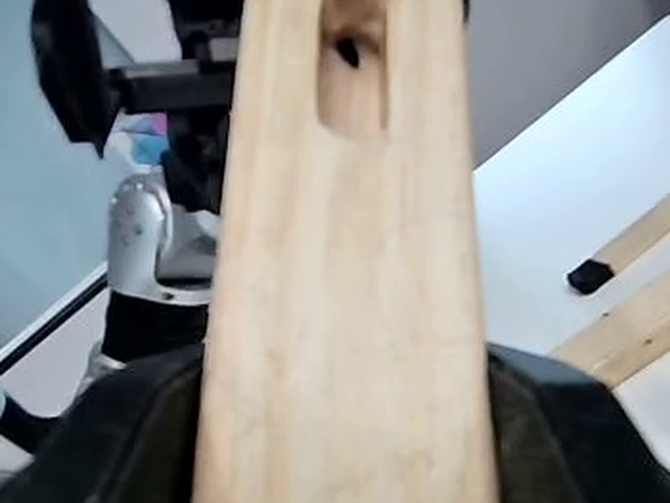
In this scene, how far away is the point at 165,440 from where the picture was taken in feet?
0.214

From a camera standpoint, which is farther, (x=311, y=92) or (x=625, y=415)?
(x=311, y=92)

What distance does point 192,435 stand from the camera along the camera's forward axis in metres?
0.073

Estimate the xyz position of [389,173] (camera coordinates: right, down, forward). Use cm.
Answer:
(0.8, -1.1, 9.0)

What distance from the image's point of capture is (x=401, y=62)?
0.098 m

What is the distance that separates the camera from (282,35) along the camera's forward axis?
99mm

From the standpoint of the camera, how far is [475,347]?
78mm

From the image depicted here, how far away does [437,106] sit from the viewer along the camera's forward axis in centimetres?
9.5

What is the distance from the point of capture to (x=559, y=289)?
0.425 metres

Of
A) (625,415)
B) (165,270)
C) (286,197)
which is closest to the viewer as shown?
(625,415)

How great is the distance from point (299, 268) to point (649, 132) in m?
0.562

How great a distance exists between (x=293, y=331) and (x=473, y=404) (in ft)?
0.084

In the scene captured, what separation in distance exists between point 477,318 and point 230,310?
34 mm

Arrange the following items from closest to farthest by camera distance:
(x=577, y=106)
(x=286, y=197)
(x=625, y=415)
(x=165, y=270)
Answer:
(x=625, y=415), (x=286, y=197), (x=165, y=270), (x=577, y=106)

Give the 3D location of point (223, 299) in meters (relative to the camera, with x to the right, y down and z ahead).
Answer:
(-0.016, 0.007, 0.081)

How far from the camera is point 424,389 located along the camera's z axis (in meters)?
0.075

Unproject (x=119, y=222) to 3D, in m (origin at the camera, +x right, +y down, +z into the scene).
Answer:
(-0.126, -0.016, 0.344)

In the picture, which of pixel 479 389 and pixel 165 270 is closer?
pixel 479 389

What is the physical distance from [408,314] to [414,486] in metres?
0.023

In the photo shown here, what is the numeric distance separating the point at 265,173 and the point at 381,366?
0.113ft

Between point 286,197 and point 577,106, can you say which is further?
point 577,106

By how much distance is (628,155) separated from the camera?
0.541m

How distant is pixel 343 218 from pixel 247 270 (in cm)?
1.6
